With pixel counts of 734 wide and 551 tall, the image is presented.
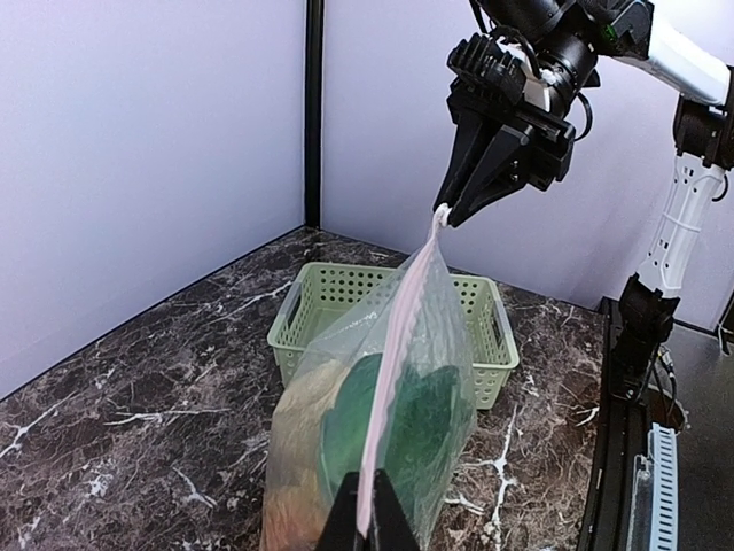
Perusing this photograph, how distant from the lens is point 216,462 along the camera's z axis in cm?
38.1

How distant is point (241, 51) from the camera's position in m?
0.664

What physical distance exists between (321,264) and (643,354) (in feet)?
1.702

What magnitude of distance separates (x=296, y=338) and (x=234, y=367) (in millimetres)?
97

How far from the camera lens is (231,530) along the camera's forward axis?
0.311 metres

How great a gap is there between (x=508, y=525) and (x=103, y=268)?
66.6 cm

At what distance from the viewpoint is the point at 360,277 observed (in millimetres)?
613

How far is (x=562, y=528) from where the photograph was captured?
1.015 feet

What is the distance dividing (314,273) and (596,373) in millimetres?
470

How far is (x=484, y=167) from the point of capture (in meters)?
0.252

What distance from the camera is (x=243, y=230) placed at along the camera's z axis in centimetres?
82.3

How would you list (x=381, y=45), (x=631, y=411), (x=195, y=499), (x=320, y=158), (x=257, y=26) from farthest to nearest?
1. (x=320, y=158)
2. (x=381, y=45)
3. (x=257, y=26)
4. (x=631, y=411)
5. (x=195, y=499)

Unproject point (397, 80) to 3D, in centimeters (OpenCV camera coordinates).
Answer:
(8.5, -41.9, 76.8)

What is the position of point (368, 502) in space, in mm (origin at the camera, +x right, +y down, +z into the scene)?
(2, 47, 74)

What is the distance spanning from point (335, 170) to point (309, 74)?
0.248 m

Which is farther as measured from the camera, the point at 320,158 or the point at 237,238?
the point at 320,158

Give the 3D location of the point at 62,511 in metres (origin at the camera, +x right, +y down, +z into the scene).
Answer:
(-0.316, 0.250, 0.286)

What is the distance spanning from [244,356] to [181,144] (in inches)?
15.34

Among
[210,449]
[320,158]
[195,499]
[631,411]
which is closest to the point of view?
[195,499]

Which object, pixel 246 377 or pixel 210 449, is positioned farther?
pixel 246 377

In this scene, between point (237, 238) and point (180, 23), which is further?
point (237, 238)

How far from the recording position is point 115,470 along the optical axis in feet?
1.139

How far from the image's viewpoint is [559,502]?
1.106 feet
